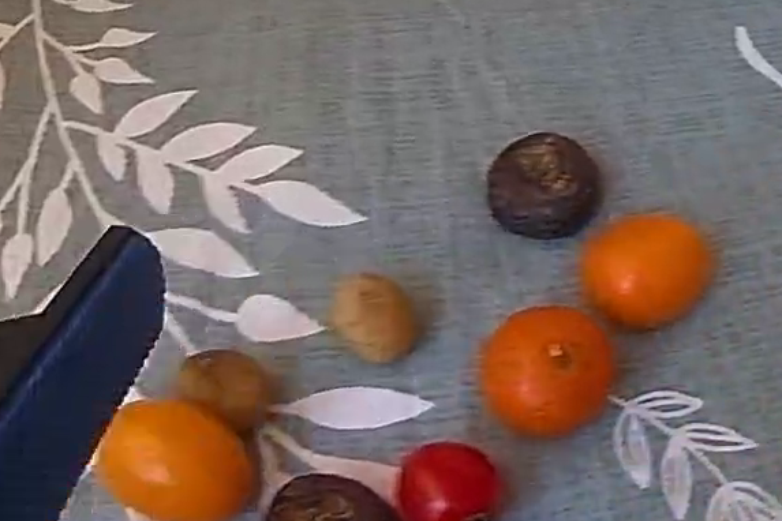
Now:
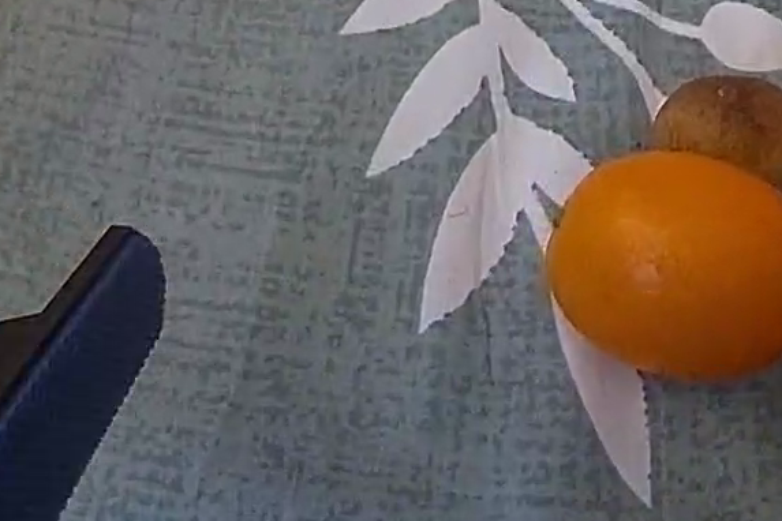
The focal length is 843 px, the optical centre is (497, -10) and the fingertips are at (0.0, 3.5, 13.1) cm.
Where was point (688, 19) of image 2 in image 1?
[229, 309]
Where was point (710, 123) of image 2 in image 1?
[191, 382]
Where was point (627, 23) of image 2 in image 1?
[185, 316]
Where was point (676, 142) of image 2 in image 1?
[181, 394]
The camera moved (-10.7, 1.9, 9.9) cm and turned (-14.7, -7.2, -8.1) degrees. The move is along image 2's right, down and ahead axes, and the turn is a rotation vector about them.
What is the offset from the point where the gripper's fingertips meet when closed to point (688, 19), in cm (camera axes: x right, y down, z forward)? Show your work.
Same point in image 1: (229, 309)
Lens distortion: too large to triangulate
Estimated depth ≈ 18.4 cm
Right of the camera = (x − centre x) × depth / focal length = (688 − 497) × 18.4 / 843 = 4.2 cm
Down from the camera = (y − centre y) × depth / focal length = (19 − (-10)) × 18.4 / 843 = 0.6 cm
From the fingertips = (right, down, depth) − fingertips = (4.2, 0.6, 18.4) − (0.0, 3.5, 13.1) = (4.2, -2.9, 5.3) cm
If I closed now, would that point be between the fingertips? no
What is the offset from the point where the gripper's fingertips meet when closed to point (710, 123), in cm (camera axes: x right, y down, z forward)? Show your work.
Same point in image 1: (191, 382)
Lens distortion: too large to triangulate
Estimated depth ≈ 14.2 cm
Right of the camera = (x − centre x) × depth / focal length = (710 − 497) × 14.2 / 843 = 3.6 cm
Down from the camera = (y − centre y) × depth / focal length = (123 − (-10)) × 14.2 / 843 = 2.2 cm
From the fingertips = (right, down, depth) − fingertips = (3.6, 2.2, 14.2) − (0.0, 3.5, 13.1) = (3.6, -1.3, 1.1) cm
If I closed now, would that point be between the fingertips? maybe
